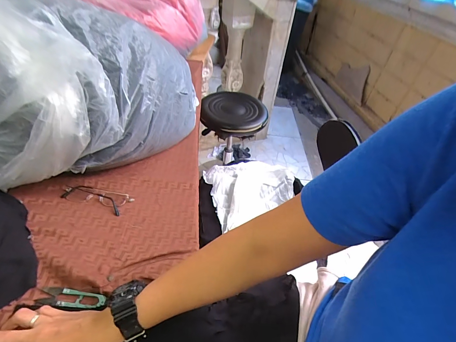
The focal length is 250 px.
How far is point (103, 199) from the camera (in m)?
0.51
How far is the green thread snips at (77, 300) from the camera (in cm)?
38.2
